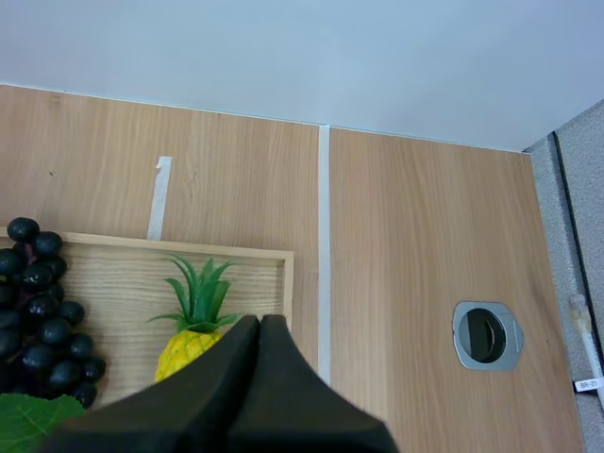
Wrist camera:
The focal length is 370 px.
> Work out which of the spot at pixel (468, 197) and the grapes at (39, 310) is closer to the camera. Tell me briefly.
The grapes at (39, 310), it seems.
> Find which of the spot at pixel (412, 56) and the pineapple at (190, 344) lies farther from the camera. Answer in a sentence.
The spot at pixel (412, 56) is the more distant one.
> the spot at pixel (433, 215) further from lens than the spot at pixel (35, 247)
yes
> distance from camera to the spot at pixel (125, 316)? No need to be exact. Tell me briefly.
Looks like 0.31 m.
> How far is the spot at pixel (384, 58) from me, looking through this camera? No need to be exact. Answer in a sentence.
It's 0.32 m away.
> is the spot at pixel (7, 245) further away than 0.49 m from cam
no
